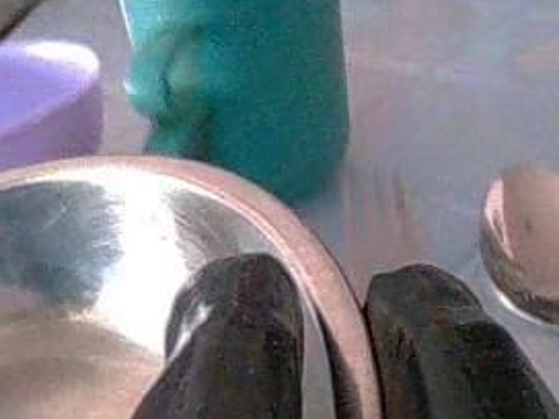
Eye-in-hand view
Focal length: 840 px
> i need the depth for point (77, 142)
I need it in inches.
11.5 in.
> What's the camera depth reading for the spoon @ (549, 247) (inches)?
9.8 in.
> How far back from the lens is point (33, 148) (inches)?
10.7 in.
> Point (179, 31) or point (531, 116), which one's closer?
Point (179, 31).
